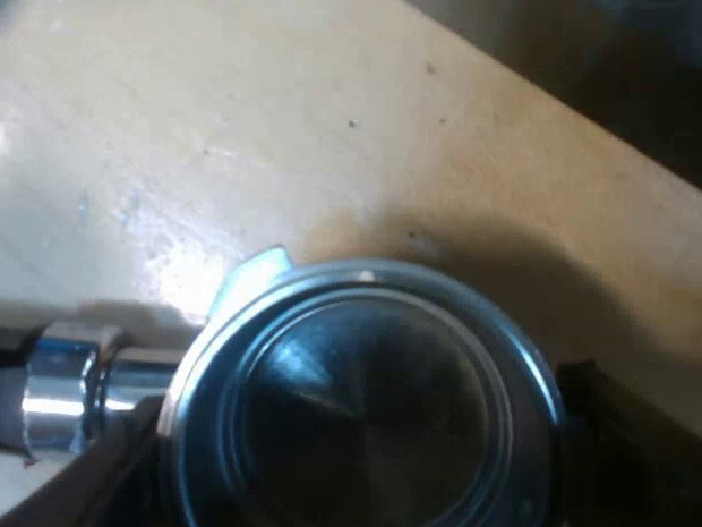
Estimate depth: the surface at [19, 496].
[A] 14.9 cm
[B] 8.8 cm
A
Which is at less depth: the surface at [381, 448] or the surface at [137, 490]?
[A] the surface at [137, 490]
[B] the surface at [381, 448]
A
How far away does the surface at [9, 246] sit from the point where this was shot?
[A] 8.3 cm
[B] 14.3 cm
B
How far are the surface at [122, 173] and the surface at [137, 490] from each other?
[A] 0.7 cm
[B] 1.5 cm
[C] 3.2 cm
[D] 7.0 cm
D
I want to know how far the surface at [9, 246] is from the surface at [142, 281].
[A] 5.0 cm
[B] 2.8 cm
B
Depth to the surface at [142, 281], please.
[A] 6.6 cm
[B] 3.1 cm
[C] 14.1 cm
C
